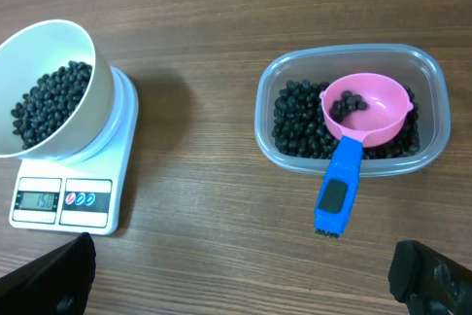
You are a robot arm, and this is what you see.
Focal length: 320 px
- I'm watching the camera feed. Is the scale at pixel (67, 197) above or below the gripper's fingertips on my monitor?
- above
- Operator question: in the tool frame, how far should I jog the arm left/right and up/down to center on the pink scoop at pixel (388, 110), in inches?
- right: 5.2 in, down: 1.1 in
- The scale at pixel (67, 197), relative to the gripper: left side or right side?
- left
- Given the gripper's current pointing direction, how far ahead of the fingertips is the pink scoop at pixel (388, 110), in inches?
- 8.4 in
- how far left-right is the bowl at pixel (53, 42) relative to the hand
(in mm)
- left: 243 mm
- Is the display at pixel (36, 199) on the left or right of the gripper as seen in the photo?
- left
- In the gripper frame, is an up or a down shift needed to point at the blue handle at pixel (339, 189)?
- down
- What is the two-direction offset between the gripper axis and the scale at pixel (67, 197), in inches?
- left: 8.6 in, down: 5.8 in
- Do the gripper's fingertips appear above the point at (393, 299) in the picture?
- yes
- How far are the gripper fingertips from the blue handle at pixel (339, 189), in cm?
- 15.4 cm
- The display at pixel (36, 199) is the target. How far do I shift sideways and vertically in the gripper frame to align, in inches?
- left: 10.4 in, down: 6.2 in
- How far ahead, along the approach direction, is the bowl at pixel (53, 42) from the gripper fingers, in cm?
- 32.8 cm
